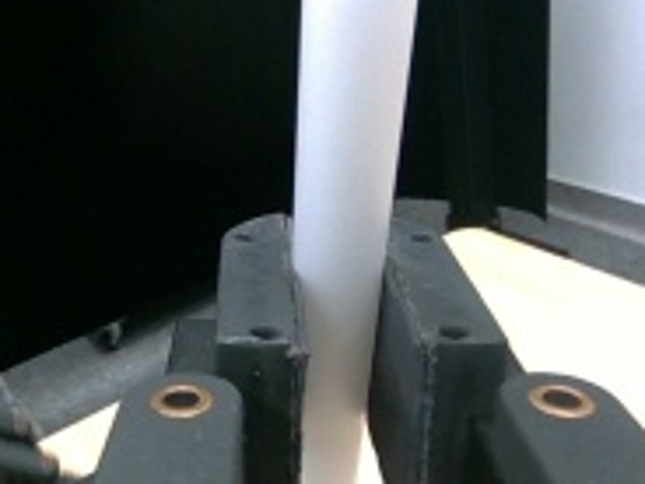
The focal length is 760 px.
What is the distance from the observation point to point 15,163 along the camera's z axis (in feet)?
4.506

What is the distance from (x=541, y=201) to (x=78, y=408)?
1135mm

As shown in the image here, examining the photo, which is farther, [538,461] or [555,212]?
[555,212]

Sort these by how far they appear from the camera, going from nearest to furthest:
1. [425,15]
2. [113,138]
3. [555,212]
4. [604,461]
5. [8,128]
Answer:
[604,461] → [8,128] → [113,138] → [425,15] → [555,212]

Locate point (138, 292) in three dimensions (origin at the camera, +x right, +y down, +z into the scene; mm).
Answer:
(-404, 111, 1641)

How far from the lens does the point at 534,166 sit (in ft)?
5.845

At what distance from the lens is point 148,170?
154.9 cm

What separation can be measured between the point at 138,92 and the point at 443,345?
58.09 inches

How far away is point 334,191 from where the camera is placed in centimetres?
8.8

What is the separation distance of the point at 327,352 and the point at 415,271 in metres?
0.015

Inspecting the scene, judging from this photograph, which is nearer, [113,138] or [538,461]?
[538,461]

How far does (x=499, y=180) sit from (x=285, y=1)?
0.650 metres

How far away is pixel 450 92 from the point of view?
1709mm

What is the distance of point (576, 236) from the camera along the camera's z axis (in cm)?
189.5

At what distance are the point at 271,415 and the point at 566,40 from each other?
1910 mm

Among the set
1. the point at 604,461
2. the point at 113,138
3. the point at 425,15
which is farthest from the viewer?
the point at 425,15

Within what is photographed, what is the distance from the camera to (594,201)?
1935 millimetres

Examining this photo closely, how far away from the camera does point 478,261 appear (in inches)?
27.02

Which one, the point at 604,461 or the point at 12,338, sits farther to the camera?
the point at 12,338

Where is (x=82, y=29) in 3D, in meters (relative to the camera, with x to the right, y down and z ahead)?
(-0.441, -0.389, 1.359)

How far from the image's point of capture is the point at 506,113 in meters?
1.742

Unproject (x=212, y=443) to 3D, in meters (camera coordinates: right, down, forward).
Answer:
(-0.010, 0.018, 0.066)

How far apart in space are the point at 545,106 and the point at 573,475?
1.733 metres
